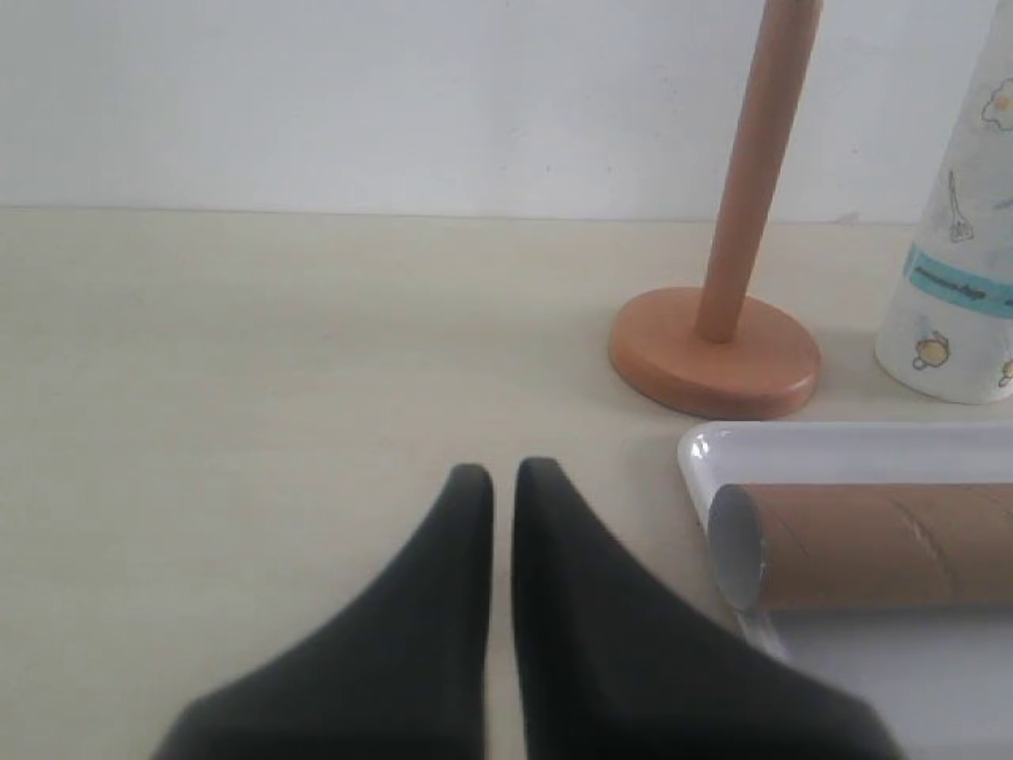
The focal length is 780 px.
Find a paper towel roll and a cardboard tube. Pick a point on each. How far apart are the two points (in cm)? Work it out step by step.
Paper towel roll: at (944, 341), depth ≈ 46.3 cm
Cardboard tube: at (920, 545), depth ≈ 30.5 cm
Gap in the image plane ≈ 12.6 cm
Depth gap = 46.3 − 30.5 = 15.8 cm
Total distance = √(gap in the image plane² + depth gap²) = √(12.6² + 15.8²) = 20.2 cm
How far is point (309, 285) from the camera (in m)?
0.567
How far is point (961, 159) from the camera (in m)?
0.434
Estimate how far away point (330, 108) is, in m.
0.626
